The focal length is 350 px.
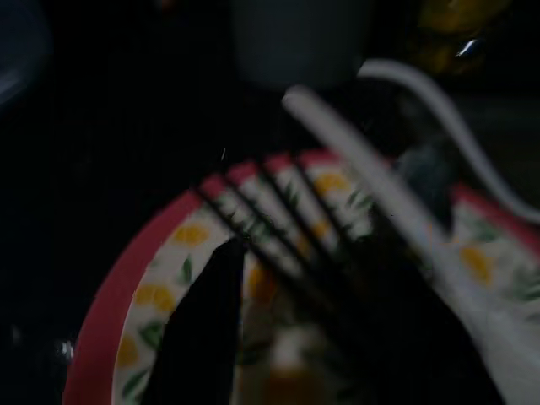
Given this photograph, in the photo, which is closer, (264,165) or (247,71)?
(264,165)

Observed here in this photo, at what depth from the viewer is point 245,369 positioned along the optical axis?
0.422ft

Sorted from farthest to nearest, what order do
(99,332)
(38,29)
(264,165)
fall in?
(38,29) > (264,165) > (99,332)

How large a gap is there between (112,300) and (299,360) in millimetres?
78

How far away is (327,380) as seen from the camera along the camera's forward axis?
12.7cm

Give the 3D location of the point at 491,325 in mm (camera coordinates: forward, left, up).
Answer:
(116, -73, -42)

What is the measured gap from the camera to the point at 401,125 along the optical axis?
0.264m

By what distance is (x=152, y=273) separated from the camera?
0.496 feet

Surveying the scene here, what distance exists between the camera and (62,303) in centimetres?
14.9

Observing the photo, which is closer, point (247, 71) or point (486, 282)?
point (486, 282)

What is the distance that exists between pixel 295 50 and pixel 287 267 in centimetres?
17.5

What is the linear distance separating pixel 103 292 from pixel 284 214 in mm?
90

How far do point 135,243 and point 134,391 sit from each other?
64mm

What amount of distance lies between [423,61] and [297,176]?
22.2 centimetres

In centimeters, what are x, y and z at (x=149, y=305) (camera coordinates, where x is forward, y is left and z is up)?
(14.1, 5.1, -4.3)

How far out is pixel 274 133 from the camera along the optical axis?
9.61 inches

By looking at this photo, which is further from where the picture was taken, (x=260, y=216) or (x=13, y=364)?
(x=260, y=216)

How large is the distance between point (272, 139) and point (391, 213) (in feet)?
0.351

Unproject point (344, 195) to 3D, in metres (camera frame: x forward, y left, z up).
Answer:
(0.189, -0.039, 0.003)

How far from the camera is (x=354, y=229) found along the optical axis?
0.160 metres

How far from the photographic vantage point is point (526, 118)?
1.060 ft

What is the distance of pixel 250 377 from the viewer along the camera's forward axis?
0.416 feet

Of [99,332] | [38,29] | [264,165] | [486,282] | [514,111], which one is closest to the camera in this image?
[99,332]
